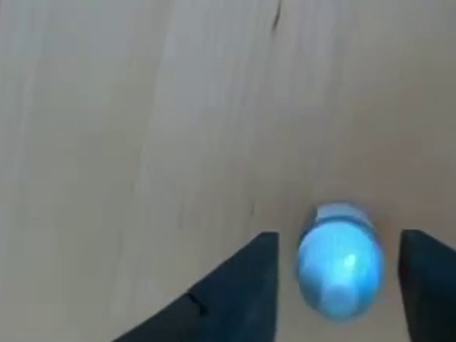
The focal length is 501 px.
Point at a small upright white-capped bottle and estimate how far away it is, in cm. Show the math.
Pixel: (338, 262)
Opposite edges: (298, 261), (384, 261)
Size in pixels = 384 − 298 = 86 px
Physical size ≈ 1.7 cm
Depth = focal length × physical size / size in pixels = 501 × 1.7 / 86 = 9.9 cm
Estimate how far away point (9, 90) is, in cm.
13.5
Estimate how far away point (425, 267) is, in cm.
8.7
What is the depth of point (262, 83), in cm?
12.8
